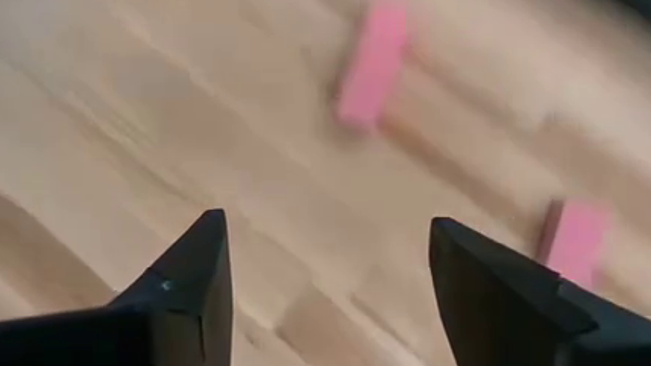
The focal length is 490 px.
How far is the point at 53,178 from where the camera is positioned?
0.32 meters

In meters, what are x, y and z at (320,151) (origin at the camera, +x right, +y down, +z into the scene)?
(-0.003, -0.020, 0.305)

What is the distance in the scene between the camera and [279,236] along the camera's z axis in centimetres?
30.6

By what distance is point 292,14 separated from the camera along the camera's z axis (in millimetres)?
309

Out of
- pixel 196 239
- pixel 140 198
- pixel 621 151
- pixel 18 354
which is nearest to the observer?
pixel 18 354

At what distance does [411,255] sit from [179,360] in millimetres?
254

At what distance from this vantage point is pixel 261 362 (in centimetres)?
30.5

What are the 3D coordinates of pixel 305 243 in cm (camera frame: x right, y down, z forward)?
(-1.2, 3.7, 30.4)

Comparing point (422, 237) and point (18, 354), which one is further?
point (422, 237)

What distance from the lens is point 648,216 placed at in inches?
11.24

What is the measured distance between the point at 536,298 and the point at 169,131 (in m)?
0.28

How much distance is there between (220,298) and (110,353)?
39 millimetres

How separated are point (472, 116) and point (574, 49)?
72 millimetres

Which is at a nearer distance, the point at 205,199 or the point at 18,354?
the point at 18,354

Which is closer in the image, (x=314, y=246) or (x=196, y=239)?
(x=196, y=239)

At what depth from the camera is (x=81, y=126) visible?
0.32 meters

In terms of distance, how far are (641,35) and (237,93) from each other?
0.25 meters

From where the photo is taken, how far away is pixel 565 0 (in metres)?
0.29

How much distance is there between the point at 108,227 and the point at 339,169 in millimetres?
153

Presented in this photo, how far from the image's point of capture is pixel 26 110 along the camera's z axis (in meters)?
0.33

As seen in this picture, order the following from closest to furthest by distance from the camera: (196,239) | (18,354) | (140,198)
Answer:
(18,354)
(196,239)
(140,198)

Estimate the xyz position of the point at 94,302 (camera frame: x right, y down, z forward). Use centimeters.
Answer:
(-14.7, 7.6, 31.6)

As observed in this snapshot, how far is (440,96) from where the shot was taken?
0.30m
